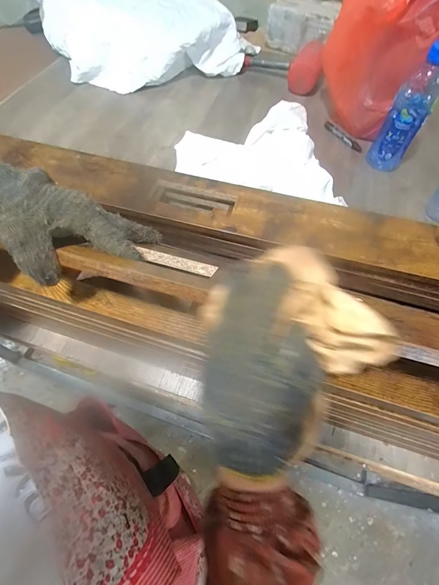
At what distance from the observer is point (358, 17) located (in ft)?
1.750

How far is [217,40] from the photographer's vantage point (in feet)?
2.571

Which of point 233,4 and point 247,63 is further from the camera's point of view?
point 233,4

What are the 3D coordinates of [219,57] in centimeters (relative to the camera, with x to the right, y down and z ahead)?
(0.1, -64.2, 79.9)

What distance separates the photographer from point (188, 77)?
0.800 meters

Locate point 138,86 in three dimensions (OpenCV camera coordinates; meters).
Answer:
(-0.210, -0.535, 0.758)

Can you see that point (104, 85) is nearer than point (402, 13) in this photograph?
No

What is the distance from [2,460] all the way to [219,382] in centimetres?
14.7

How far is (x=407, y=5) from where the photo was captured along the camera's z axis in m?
0.483

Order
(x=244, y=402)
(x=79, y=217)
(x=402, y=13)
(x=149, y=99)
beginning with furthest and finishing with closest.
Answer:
(x=149, y=99), (x=402, y=13), (x=79, y=217), (x=244, y=402)

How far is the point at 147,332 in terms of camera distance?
0.299 metres

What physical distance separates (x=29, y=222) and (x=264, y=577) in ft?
1.004

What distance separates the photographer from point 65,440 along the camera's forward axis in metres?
0.219

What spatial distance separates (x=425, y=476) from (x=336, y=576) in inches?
37.45

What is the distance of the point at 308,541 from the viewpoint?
8.37 inches

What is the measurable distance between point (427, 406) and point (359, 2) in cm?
70.0

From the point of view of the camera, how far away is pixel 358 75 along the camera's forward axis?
1.953 ft

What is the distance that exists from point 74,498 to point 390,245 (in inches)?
17.40

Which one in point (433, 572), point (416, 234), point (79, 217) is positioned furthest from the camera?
point (433, 572)

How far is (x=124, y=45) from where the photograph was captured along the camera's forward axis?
71.8cm

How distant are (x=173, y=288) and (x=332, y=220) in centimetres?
29.1

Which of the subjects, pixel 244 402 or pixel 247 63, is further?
pixel 247 63

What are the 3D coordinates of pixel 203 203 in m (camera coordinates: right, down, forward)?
(-0.026, -0.144, 0.474)
